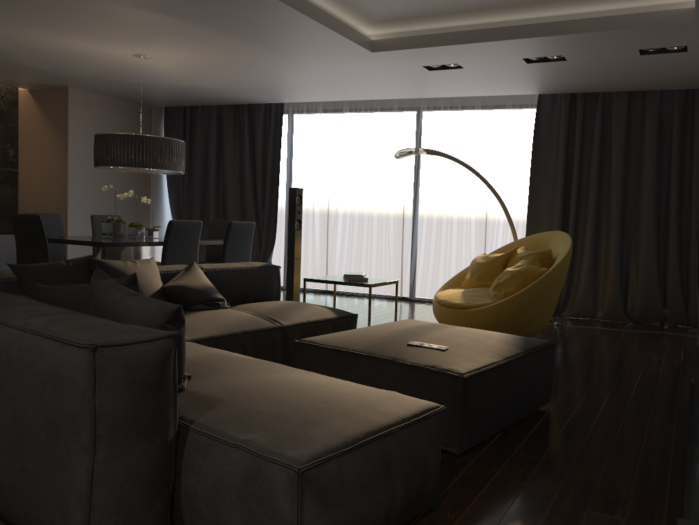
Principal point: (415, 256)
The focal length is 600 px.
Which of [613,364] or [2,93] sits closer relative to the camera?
[613,364]

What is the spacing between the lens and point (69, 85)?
287 inches

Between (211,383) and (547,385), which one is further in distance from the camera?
(547,385)

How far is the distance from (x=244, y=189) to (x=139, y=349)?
6.97 m

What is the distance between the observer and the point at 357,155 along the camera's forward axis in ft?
26.0

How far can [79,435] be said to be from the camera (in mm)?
1616

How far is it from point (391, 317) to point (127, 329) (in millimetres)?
4723

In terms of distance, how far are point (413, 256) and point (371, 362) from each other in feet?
16.1

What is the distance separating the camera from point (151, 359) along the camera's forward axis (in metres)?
1.70

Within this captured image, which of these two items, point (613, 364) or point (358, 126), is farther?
point (358, 126)

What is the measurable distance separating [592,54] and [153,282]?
3876 mm

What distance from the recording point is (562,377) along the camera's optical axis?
4.16m

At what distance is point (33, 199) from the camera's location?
7651 mm

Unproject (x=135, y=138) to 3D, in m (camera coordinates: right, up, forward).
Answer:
(-2.52, 1.06, 5.42)

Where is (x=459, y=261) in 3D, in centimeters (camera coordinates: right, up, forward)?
(56, -6, 757)

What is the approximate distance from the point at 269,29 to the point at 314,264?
3986 millimetres

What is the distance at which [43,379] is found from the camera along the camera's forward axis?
1701 mm

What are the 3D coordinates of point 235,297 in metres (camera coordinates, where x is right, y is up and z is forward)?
(-1.26, -0.28, 4.22)

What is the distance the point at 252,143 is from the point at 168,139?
280 cm

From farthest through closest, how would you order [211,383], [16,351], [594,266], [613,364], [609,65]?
[594,266] > [609,65] > [613,364] > [211,383] > [16,351]

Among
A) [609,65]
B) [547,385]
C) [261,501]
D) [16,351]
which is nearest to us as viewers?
[261,501]

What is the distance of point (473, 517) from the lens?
6.99 feet

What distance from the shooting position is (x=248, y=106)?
8278 millimetres
